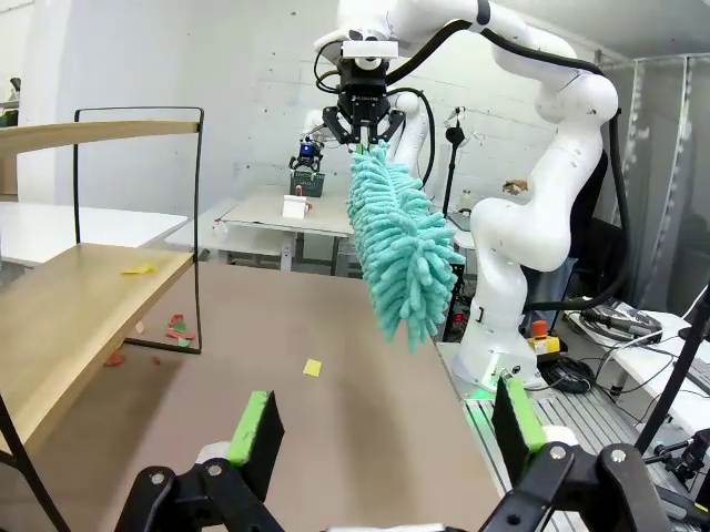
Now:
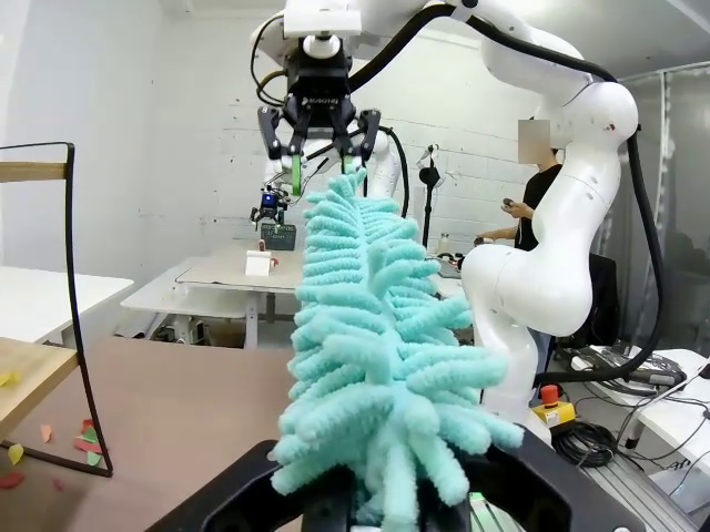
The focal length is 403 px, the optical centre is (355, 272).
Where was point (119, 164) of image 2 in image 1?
[159, 111]
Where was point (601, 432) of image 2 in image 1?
[582, 367]
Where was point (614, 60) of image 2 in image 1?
[641, 39]
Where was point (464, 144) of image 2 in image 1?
[490, 107]
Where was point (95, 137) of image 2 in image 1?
[139, 87]
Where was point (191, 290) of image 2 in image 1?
[231, 229]
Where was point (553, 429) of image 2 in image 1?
[539, 356]
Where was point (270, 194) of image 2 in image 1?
[308, 145]
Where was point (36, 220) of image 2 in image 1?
[83, 163]
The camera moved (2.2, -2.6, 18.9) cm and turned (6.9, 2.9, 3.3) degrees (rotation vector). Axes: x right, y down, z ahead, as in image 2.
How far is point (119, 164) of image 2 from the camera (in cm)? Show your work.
Match in image 1: (159, 111)
Lens distortion: too large to triangulate
Estimated depth ≈ 241.4 cm
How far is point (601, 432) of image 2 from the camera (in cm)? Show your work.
Match in image 1: (582, 367)
Lens distortion: too large to triangulate
Estimated depth ≈ 72.1 cm
